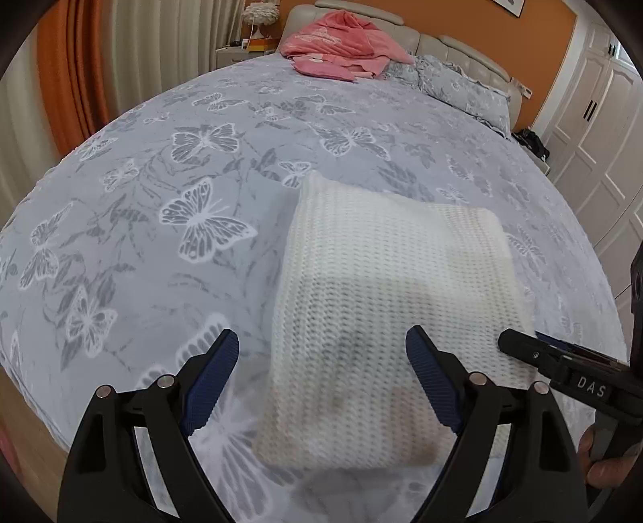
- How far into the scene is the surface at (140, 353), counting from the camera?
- Approximately 15.0cm.
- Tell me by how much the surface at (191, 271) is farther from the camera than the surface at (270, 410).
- Approximately 8.2cm.
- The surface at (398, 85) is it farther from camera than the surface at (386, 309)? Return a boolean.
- True
